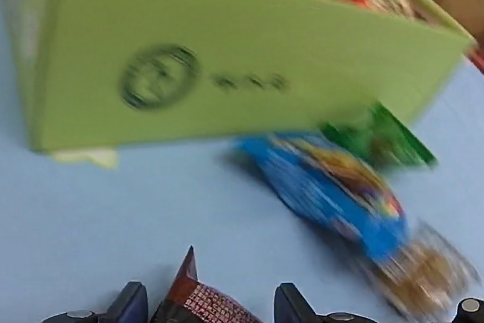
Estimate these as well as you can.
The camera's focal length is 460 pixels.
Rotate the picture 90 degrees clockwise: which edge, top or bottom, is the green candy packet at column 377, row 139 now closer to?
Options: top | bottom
bottom

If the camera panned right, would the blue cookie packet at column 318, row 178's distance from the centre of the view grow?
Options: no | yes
no

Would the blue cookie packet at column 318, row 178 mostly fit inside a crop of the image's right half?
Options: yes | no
yes

